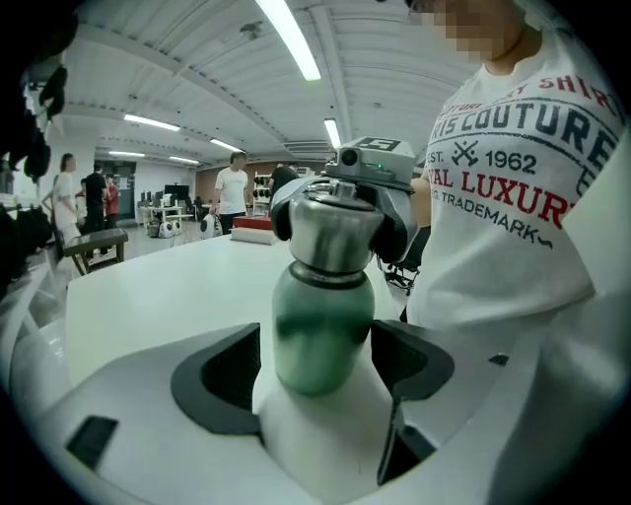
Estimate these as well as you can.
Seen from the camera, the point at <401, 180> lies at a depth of 13.7cm.
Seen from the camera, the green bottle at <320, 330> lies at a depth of 6.5cm.
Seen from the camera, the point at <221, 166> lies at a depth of 445.3cm.
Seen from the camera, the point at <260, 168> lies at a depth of 458.7cm.
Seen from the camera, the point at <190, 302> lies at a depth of 18.0cm.
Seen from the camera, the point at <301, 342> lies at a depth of 6.9cm.
